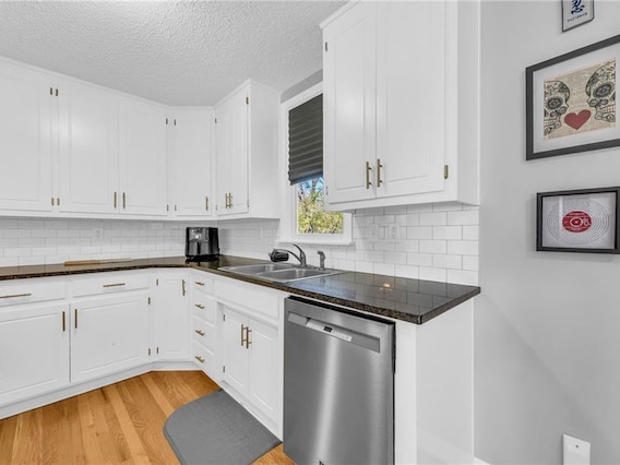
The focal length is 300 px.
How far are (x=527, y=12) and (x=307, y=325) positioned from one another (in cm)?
173

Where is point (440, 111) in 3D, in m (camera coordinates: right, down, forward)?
(0.58, -0.53, 1.32)

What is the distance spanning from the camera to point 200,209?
3.11m

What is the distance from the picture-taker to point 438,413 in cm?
123

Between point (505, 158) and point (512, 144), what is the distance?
66 millimetres

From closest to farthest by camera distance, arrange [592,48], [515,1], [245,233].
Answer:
1. [592,48]
2. [515,1]
3. [245,233]

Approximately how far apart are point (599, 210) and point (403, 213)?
0.89 meters

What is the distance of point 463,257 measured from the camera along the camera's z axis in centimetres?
155

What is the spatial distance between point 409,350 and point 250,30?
201cm

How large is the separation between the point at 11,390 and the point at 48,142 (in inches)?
70.5

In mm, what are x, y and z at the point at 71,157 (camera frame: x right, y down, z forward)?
(-1955, -615, 2584)

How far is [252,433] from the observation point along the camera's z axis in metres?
1.86

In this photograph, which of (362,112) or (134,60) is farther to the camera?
(134,60)

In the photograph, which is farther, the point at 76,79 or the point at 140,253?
the point at 140,253

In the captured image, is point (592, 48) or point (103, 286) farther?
point (103, 286)

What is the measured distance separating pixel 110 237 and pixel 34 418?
1555 mm

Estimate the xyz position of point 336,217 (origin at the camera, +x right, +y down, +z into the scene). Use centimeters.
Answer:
(21, -11, 234)

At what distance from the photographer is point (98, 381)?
2479 mm

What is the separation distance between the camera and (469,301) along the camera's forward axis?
150 centimetres

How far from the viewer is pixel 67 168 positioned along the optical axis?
2.57 meters

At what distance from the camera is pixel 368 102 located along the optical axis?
1.60 m

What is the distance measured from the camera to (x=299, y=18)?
5.87ft

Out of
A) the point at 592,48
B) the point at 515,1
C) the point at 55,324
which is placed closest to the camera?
the point at 592,48
